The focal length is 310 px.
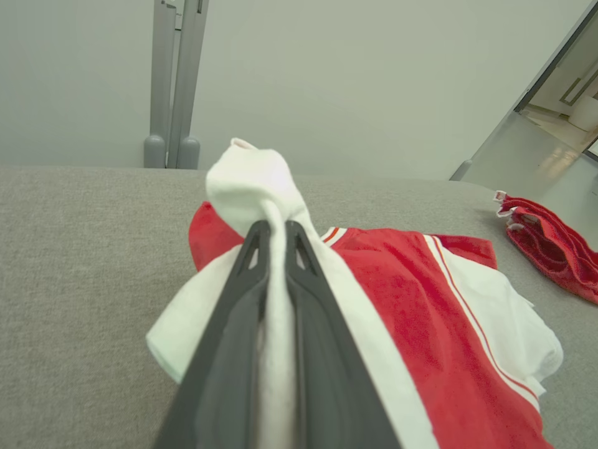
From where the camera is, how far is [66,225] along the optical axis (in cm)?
21.1

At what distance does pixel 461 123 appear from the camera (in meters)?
0.934

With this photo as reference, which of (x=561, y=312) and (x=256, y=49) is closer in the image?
(x=561, y=312)

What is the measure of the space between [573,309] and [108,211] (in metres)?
0.502

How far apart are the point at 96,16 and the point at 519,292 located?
655mm

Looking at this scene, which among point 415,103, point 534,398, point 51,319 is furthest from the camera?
point 415,103

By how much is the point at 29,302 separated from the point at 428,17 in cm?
79.2

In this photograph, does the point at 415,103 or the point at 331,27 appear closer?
the point at 331,27

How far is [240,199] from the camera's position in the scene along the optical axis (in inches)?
4.36

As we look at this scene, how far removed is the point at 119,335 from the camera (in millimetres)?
170

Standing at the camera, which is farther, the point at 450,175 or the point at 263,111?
the point at 450,175

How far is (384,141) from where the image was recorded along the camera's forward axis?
85.0cm

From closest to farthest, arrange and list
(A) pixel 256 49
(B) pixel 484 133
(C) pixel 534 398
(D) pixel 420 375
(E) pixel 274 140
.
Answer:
(D) pixel 420 375 → (C) pixel 534 398 → (A) pixel 256 49 → (E) pixel 274 140 → (B) pixel 484 133

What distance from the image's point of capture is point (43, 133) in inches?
18.47

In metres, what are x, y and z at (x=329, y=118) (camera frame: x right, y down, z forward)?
(0.070, -0.245, 0.712)

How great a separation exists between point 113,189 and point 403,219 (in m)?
0.321

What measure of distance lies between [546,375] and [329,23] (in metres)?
0.589

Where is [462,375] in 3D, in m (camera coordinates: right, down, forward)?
(0.108, 0.100, 0.216)

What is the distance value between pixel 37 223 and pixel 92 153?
40.5 centimetres

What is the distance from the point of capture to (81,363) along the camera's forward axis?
6.00 inches

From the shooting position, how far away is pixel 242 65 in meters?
0.539

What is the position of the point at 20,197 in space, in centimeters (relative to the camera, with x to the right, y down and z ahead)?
(-22.3, -2.1, 21.6)

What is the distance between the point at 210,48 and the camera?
0.498 meters
